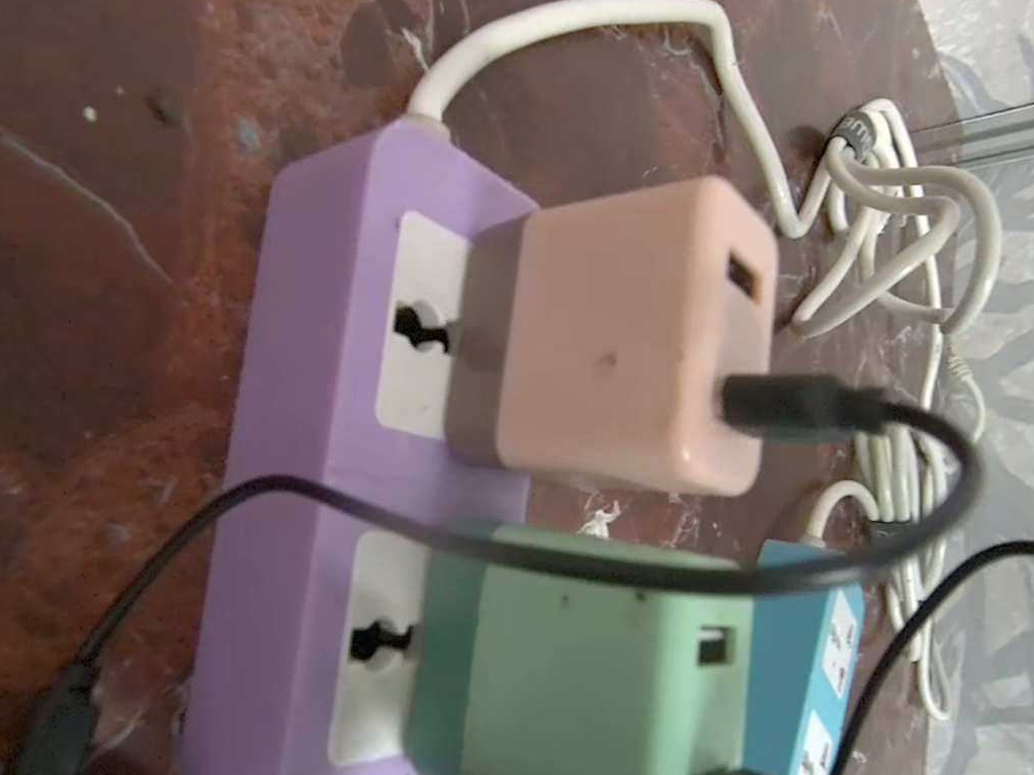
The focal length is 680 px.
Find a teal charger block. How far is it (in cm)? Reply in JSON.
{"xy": [581, 687], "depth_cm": 9.2}
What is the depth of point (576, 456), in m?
0.10
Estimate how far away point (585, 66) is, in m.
0.20
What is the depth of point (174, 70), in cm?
11.5
